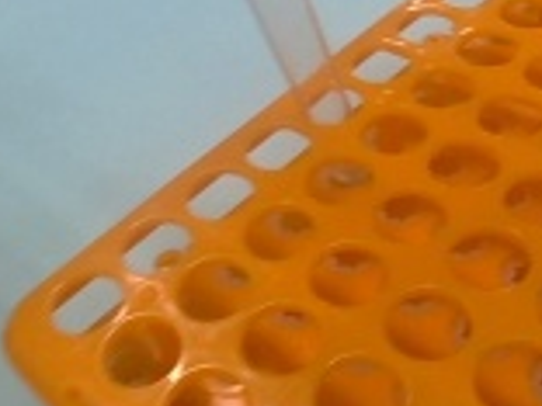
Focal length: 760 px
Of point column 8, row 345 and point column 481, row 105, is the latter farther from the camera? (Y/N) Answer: Y
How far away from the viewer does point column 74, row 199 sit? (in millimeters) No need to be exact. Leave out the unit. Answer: 286
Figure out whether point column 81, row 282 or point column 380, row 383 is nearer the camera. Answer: point column 380, row 383
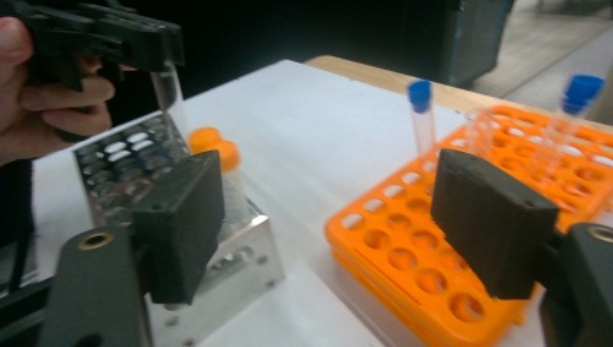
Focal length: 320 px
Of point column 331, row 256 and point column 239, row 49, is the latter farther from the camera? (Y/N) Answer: Y
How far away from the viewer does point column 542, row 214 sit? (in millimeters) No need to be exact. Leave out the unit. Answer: 66
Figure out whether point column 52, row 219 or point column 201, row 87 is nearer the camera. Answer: point column 52, row 219
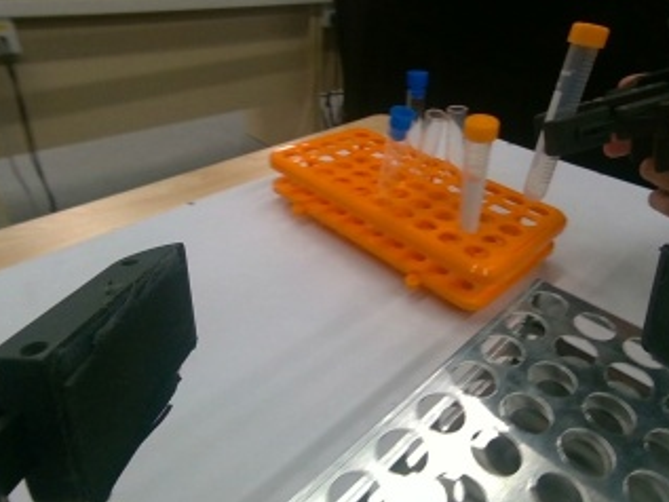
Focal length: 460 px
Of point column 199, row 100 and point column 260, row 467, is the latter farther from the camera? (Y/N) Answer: N
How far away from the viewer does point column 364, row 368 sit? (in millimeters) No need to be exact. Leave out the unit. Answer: 286
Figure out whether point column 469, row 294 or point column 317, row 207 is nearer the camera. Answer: point column 469, row 294
